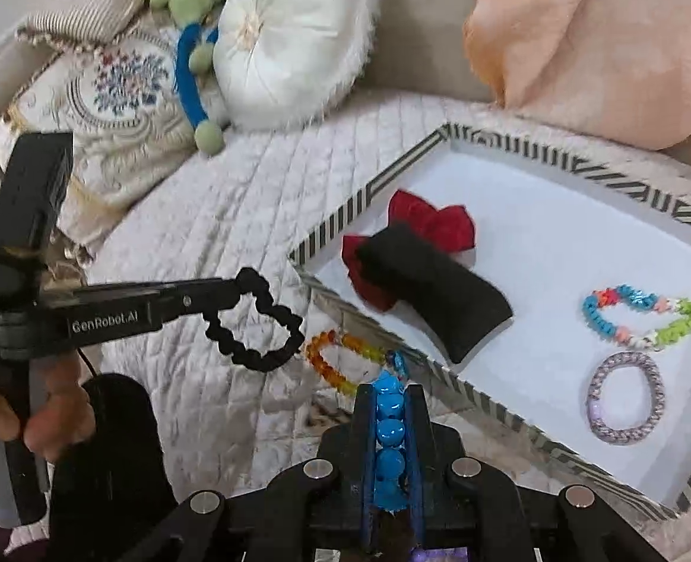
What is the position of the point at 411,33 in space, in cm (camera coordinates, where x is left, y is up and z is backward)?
(-9.3, 39.5, -47.9)

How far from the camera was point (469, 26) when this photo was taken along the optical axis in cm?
34.0

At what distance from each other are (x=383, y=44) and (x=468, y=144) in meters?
0.316

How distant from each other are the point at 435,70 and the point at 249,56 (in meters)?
0.310

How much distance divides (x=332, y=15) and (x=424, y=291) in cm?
43.6

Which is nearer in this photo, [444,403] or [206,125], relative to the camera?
[444,403]

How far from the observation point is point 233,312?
0.334 metres

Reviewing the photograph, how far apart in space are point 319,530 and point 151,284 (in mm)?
194

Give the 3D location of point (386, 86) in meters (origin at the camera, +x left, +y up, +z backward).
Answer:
(-0.066, 0.354, -0.596)

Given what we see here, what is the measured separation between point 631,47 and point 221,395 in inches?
20.24

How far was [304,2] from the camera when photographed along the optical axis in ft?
1.390

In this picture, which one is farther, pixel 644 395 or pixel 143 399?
pixel 143 399

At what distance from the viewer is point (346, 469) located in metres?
0.074

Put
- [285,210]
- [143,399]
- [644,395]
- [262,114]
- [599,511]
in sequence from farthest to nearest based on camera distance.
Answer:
[262,114] > [285,210] > [143,399] > [644,395] > [599,511]

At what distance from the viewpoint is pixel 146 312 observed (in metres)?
0.151

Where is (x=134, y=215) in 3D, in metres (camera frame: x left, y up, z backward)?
(0.411, 0.131, -0.620)

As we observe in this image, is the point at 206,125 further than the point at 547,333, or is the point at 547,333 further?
the point at 206,125

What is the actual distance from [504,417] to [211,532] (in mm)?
167

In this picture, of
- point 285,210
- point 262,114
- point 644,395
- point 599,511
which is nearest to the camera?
point 599,511

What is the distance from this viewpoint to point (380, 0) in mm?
429

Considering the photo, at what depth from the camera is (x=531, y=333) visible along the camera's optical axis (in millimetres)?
221

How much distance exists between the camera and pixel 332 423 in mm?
232

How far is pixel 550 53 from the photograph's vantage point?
1.005 ft
